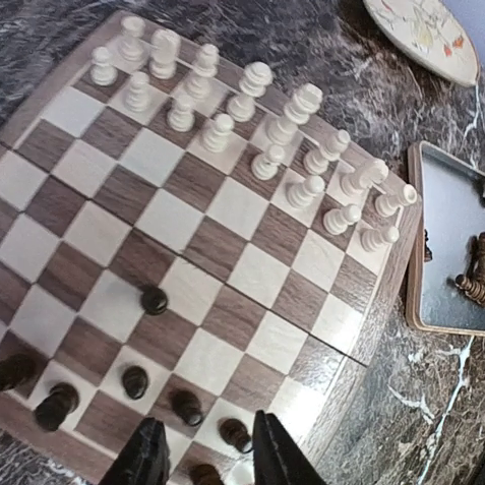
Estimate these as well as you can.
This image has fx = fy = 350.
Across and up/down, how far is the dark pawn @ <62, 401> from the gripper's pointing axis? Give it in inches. Left: 2.8 in, down: 1.6 in.
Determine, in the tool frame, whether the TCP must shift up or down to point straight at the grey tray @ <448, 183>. Up.
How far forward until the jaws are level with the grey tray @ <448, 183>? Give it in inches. 8.7 in.
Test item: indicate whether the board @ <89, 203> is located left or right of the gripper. Left.
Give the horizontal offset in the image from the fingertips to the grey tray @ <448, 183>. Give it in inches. Right: 9.5 in.
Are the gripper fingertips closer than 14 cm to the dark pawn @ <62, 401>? Yes.
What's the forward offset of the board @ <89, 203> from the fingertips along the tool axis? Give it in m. 0.124 m.
